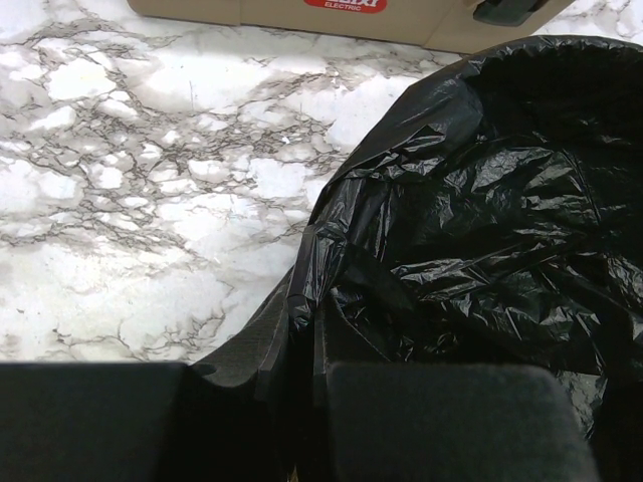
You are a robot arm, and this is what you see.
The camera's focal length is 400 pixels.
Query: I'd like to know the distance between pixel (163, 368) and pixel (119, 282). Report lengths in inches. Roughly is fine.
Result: 15
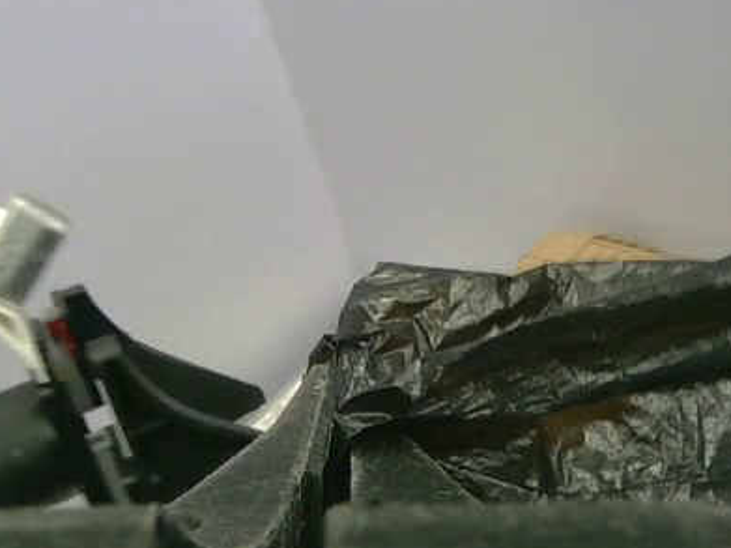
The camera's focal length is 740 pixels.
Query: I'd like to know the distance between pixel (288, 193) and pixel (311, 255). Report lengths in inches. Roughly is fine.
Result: 4
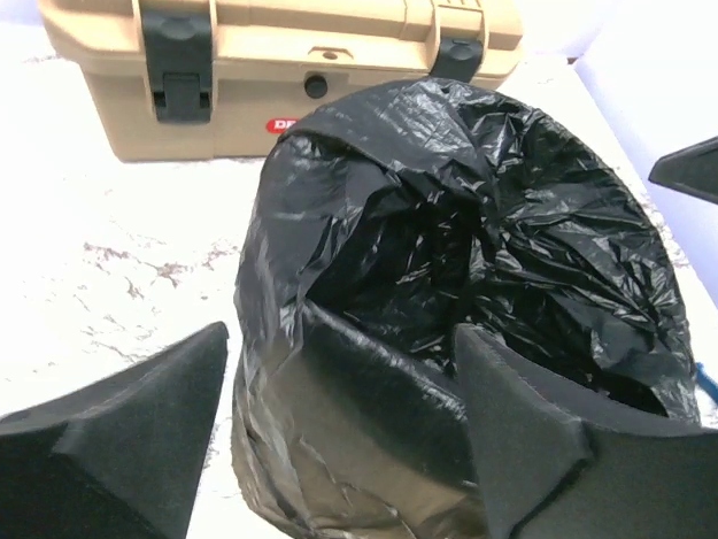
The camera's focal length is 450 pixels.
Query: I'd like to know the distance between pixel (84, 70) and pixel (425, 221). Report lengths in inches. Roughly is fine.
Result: 12
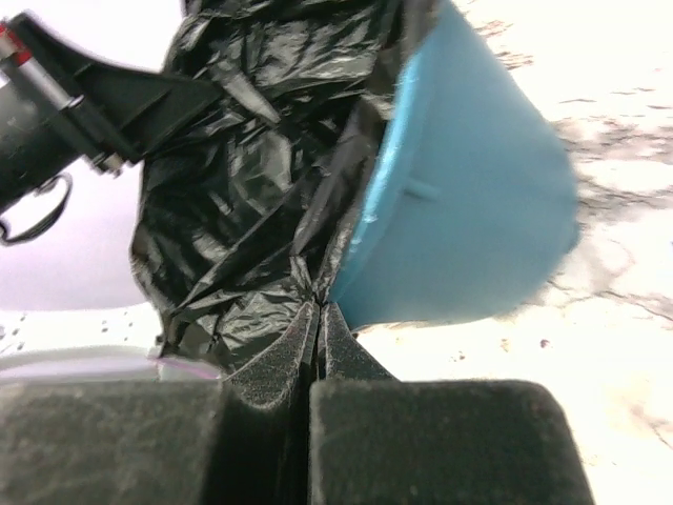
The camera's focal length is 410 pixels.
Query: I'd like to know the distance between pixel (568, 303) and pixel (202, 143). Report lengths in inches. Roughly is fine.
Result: 13
